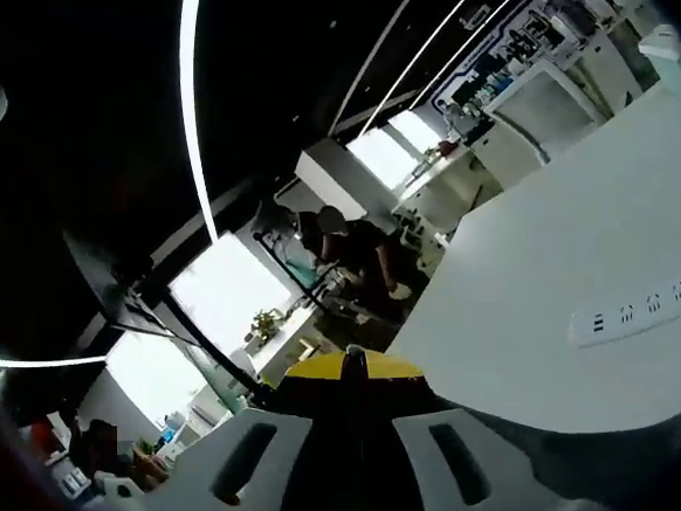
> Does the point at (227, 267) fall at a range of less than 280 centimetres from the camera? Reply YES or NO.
NO
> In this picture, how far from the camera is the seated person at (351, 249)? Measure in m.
2.101 metres
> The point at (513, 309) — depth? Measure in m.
0.332 metres
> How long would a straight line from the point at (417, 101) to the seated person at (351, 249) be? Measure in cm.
540.1 centimetres
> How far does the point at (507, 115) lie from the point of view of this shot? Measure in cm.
70.1 centimetres
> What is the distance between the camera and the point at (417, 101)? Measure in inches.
208.5 inches
